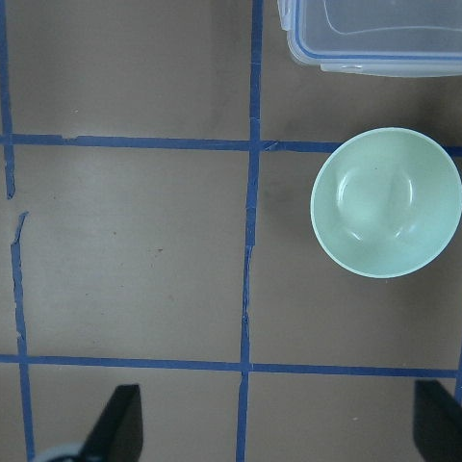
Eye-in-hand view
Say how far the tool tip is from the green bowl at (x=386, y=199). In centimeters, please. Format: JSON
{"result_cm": 32.6}

